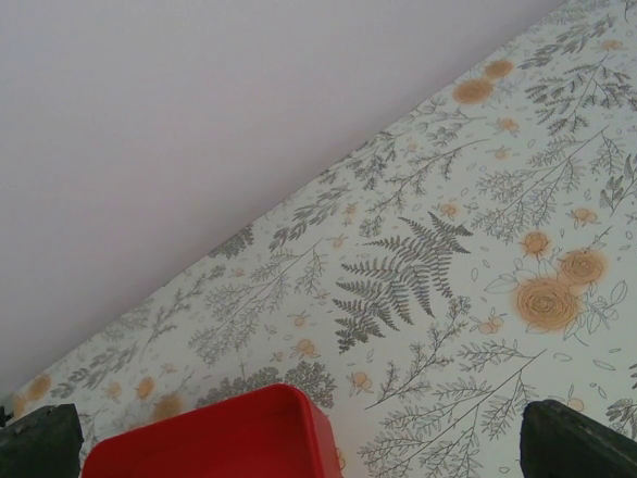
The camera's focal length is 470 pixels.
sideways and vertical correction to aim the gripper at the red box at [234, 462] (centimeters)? Left: 4.8 centimeters, down: 23.0 centimeters.
